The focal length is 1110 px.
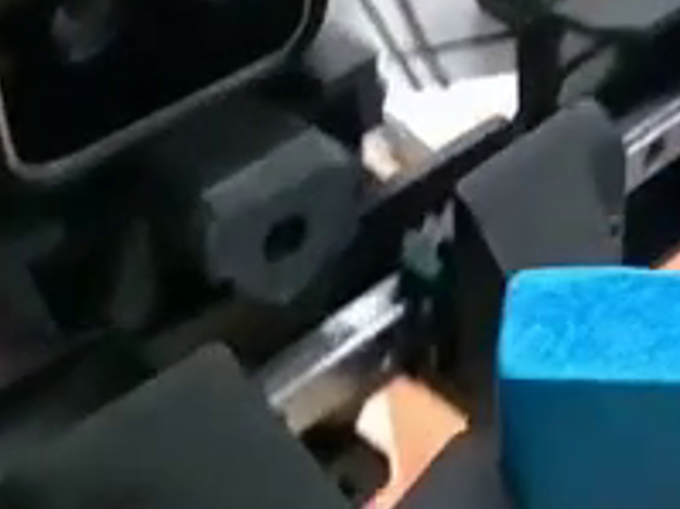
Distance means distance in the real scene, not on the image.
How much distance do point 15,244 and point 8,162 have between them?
0.019 m

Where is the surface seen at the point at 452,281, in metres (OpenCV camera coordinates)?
(0.016, 0.004, 0.151)

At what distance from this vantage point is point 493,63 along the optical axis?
3.113m

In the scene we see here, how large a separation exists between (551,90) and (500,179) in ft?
0.128

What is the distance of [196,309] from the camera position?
0.145 metres

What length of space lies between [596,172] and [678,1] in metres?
0.035

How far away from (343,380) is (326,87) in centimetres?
4.0

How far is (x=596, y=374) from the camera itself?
8.4 cm

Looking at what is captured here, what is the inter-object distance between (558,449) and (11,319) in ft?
0.281

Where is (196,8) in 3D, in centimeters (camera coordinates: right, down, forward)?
(-1.5, -2.7, 12.8)

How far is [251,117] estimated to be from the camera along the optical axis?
14.7cm

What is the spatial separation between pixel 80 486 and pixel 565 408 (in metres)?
0.052

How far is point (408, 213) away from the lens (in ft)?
0.522

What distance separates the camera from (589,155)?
0.144 metres

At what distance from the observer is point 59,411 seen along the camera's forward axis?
0.131 meters

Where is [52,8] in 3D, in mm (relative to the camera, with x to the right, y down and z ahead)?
(-28, -24, 116)

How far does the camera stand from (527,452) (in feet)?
0.288

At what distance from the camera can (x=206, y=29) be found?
13.0 centimetres
